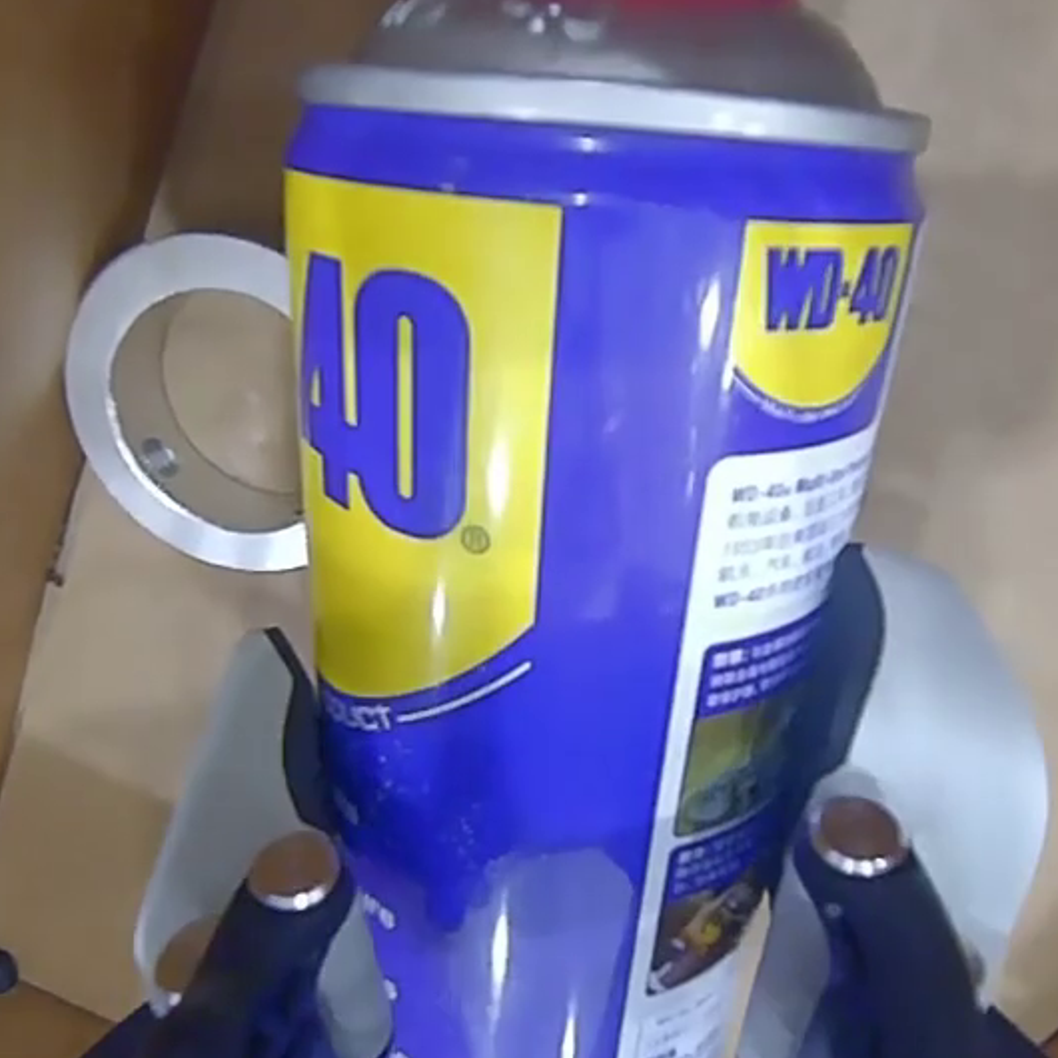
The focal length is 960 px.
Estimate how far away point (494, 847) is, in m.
0.099
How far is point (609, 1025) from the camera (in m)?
0.108
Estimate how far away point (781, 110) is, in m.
0.073
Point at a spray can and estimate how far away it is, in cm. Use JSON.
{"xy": [605, 212], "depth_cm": 7.1}
